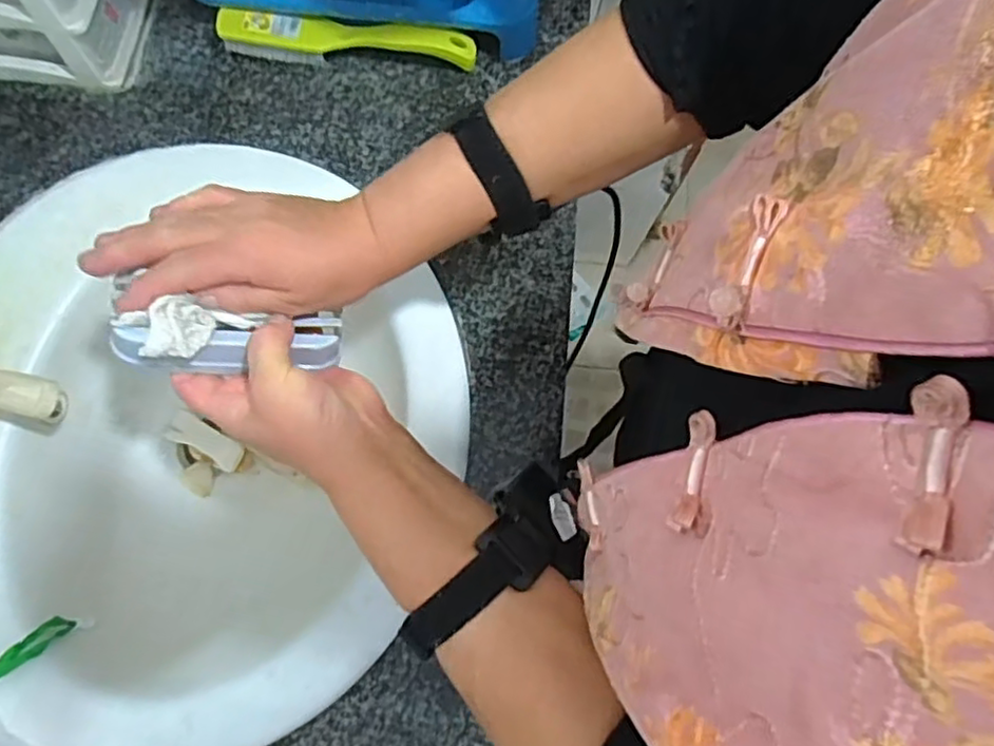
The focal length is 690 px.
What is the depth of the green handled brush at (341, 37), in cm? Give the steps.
Edge pixels: (215, 31), (477, 55)
Physical size across the line of sight ≈ 24.4 cm
Size in pixels = sqrt((477 - 215)^2 + (55 - 31)^2) = 263 px
Distance = focal length * physical size / size in pixels = 690 * 24.4 / 263 = 64.0 cm
